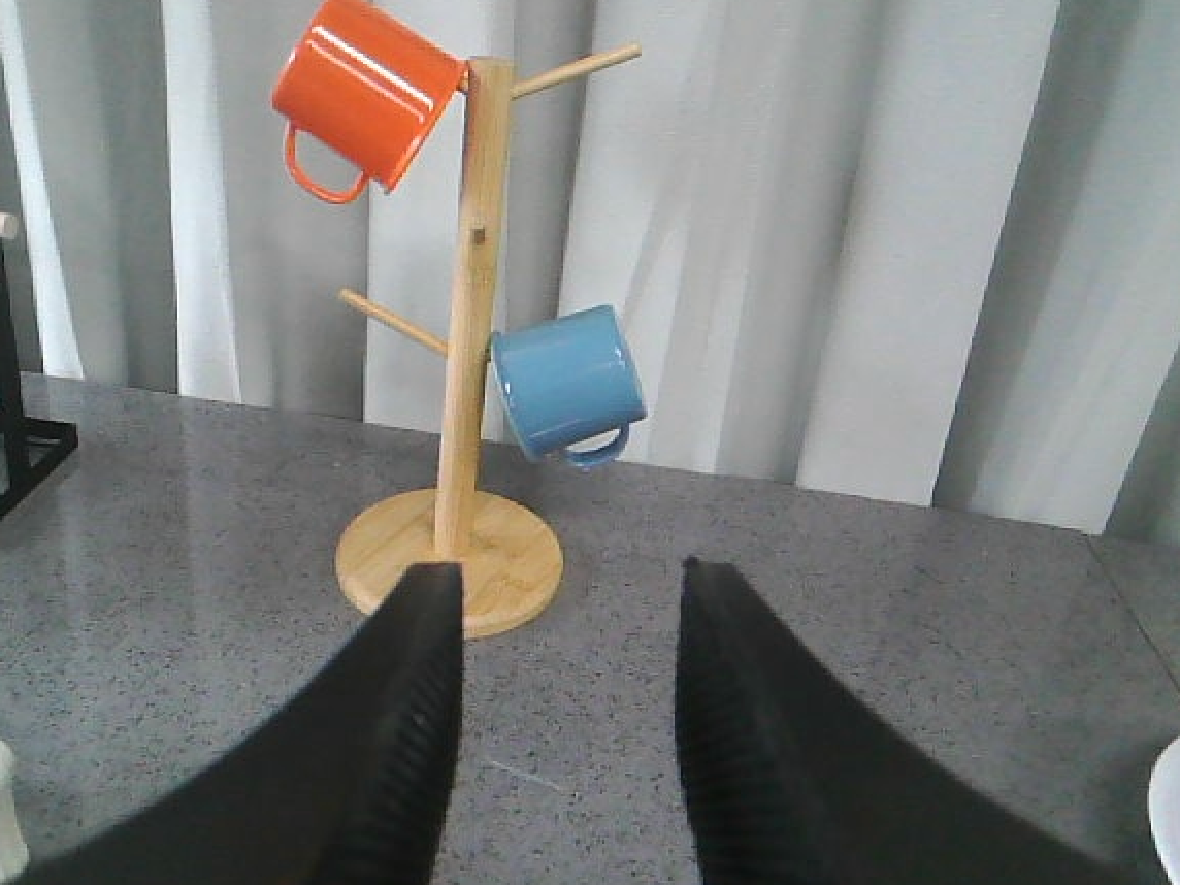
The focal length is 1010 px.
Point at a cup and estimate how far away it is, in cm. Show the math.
Location: (366, 85)
Endpoints: (286, 64), (417, 146)
Span in pixels = sqrt((417 - 286)**2 + (146 - 64)**2) = 155 px
Physical span ~ 6.8 cm
Depth = focal length * physical span / span in pixels = 1010 * 6.8 / 155 = 44.3 cm
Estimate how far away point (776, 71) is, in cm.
60.5
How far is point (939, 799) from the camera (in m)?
0.070
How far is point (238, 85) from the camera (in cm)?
63.7
